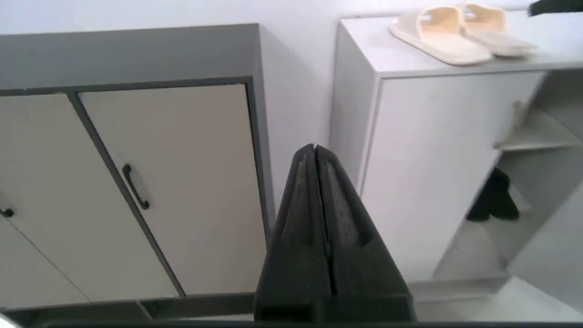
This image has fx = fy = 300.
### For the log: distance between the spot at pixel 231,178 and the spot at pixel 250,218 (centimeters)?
11.0

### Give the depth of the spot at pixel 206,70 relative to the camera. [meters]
0.437

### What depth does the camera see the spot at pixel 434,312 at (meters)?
0.865

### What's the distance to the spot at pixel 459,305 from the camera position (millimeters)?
875

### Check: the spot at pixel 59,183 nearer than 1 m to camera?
Yes.

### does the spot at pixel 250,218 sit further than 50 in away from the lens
No.

